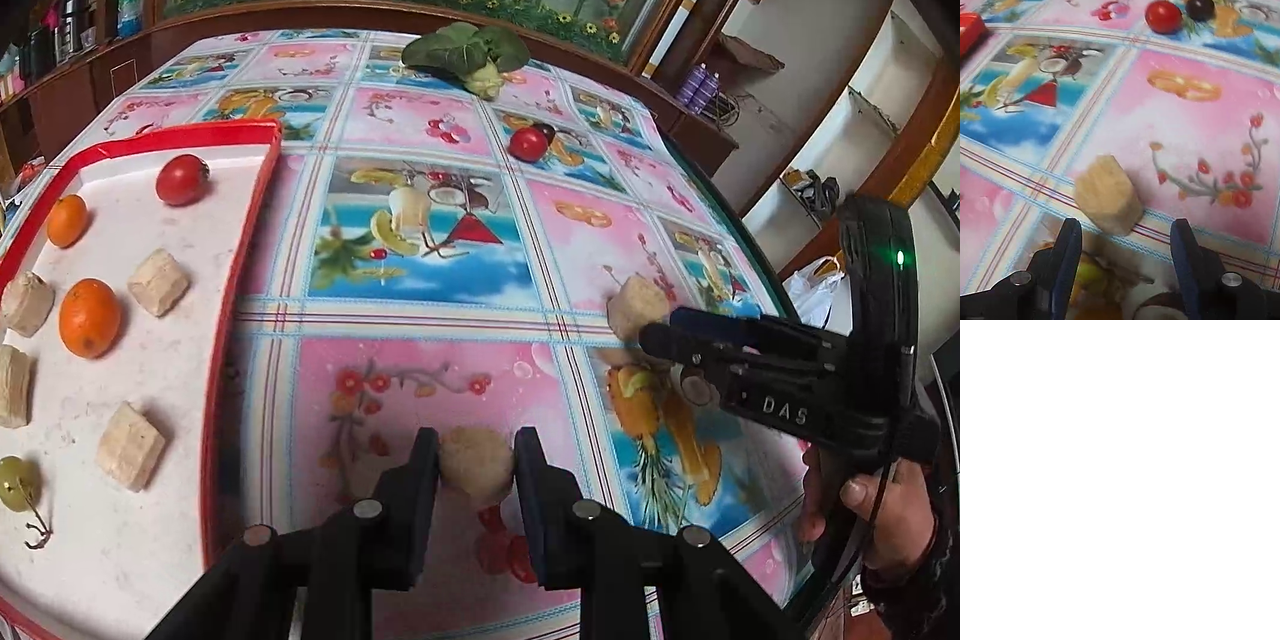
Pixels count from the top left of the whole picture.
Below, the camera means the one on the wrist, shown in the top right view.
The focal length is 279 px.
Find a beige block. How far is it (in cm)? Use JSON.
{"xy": [1109, 194], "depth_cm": 11.8}
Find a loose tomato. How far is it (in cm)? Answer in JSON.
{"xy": [1164, 16], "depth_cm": 21.2}
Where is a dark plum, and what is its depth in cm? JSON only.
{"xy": [1201, 6], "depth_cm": 22.5}
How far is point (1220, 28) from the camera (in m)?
0.23
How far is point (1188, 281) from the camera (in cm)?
8.0
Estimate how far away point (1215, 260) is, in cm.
8.4
